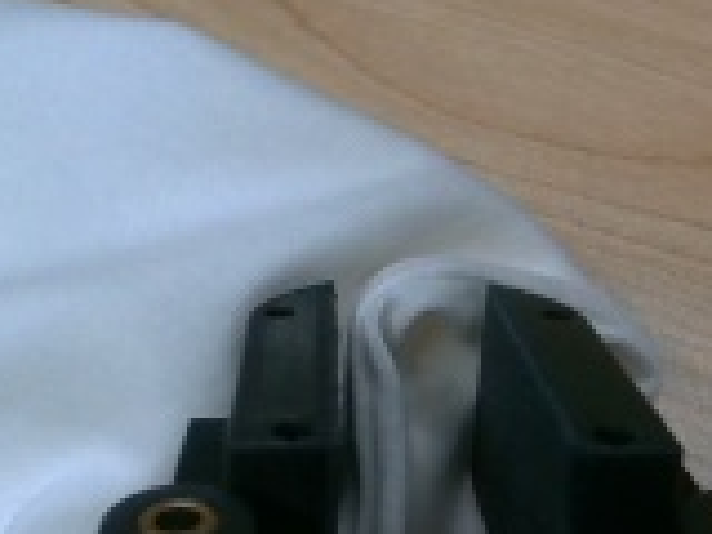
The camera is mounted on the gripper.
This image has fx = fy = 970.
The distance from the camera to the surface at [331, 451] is 7.2 cm.
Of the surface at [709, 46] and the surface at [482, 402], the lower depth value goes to the surface at [482, 402].
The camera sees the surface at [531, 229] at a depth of 12.2 cm.
